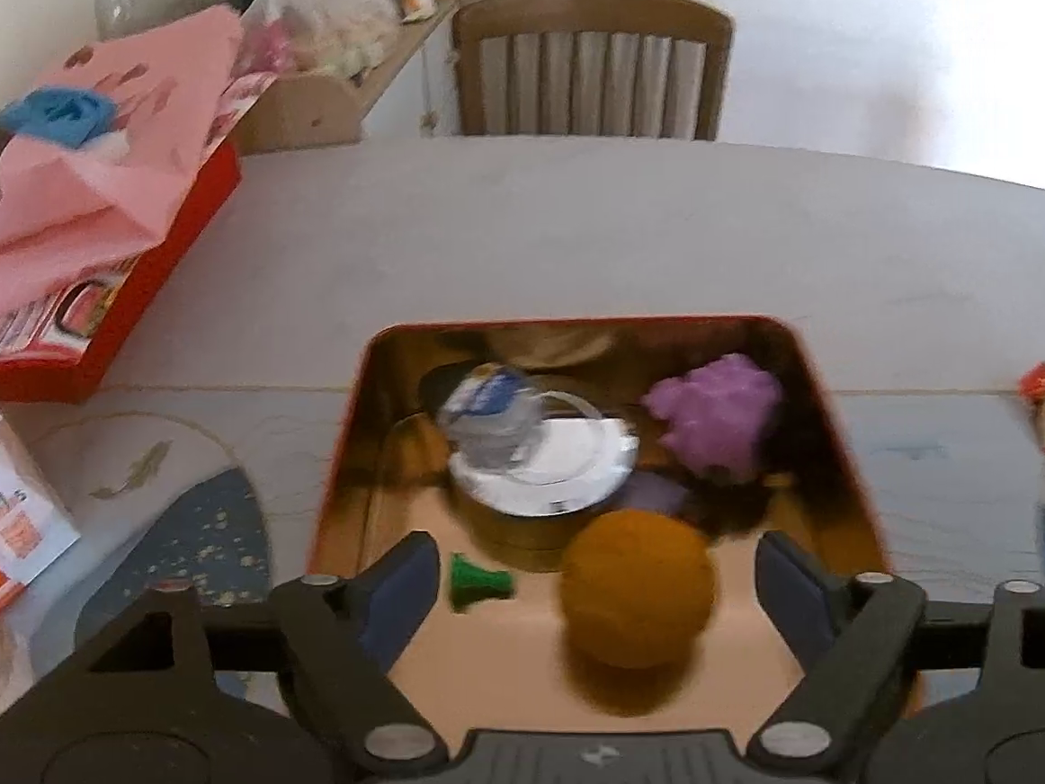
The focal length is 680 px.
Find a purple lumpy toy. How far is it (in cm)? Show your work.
Pixel: (714, 415)
Endpoints: (665, 446), (781, 400)
Span in pixels = √((781 - 665)² + (446 - 400)²) = 125 px
Actual span ≈ 5.1 cm
Depth = focal length × actual span / span in pixels = 680 × 5.1 / 125 = 27.7 cm
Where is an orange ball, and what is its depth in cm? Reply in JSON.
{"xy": [640, 593], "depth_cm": 19.8}
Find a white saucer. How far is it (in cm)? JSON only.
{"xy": [546, 472], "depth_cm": 26.3}
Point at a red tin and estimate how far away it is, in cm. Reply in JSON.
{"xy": [818, 458], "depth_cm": 25.1}
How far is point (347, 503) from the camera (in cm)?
23.6
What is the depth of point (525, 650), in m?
0.237
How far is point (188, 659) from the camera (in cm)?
6.7
